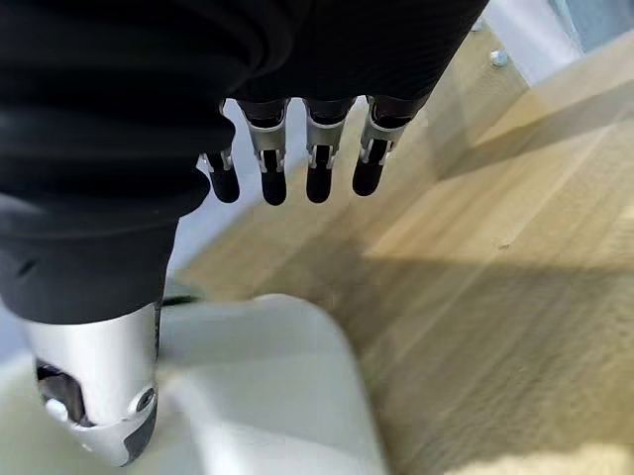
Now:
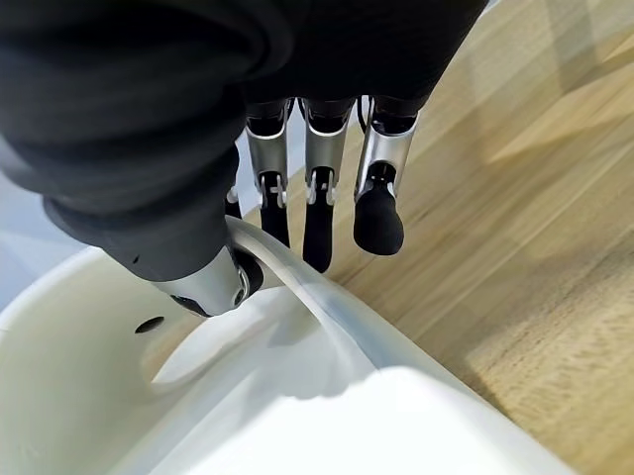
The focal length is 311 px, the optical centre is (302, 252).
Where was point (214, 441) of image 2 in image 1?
out of view
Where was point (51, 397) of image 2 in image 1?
out of view
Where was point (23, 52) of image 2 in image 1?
on the gripper
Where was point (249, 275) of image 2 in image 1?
on the gripper
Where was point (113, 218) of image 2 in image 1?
on the gripper
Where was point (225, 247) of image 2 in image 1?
on the gripper
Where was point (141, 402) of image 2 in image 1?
out of view
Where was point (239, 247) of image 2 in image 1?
on the gripper
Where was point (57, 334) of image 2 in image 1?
out of view
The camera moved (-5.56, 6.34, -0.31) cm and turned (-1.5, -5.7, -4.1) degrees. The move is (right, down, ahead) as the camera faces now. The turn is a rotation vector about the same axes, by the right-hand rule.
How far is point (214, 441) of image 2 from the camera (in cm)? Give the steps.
In image 1: out of view, so can't triangulate
Depth by eye: about 13.8 cm
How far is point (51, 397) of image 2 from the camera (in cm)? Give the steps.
In image 1: out of view, so can't triangulate
Depth by eye: about 14.5 cm
